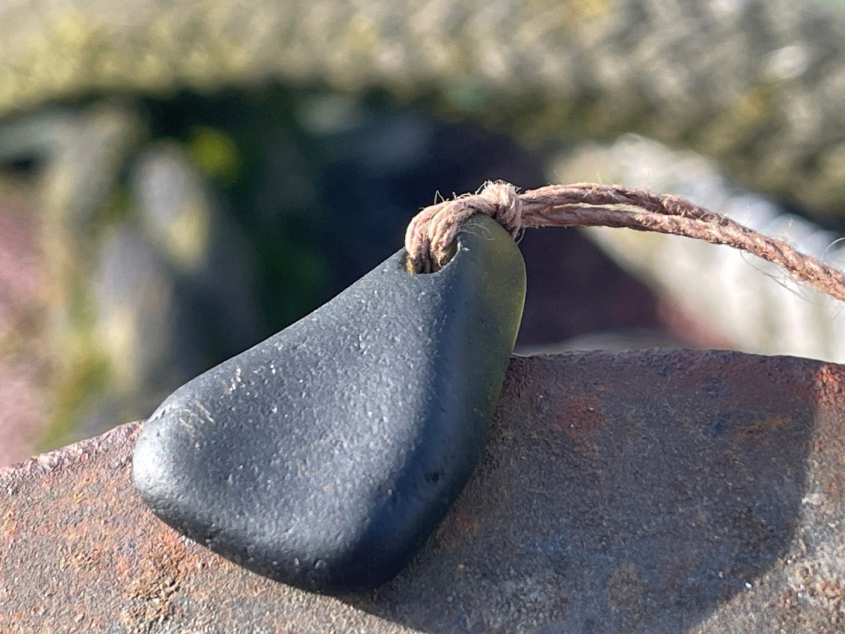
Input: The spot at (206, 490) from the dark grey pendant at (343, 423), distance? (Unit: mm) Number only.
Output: 11
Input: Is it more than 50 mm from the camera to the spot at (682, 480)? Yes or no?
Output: yes
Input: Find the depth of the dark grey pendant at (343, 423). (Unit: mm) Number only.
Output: 100
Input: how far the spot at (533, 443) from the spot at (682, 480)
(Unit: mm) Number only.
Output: 12
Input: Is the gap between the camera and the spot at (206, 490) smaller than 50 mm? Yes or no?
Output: no
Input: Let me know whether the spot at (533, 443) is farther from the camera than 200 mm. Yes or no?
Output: no
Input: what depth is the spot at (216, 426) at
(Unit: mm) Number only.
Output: 101
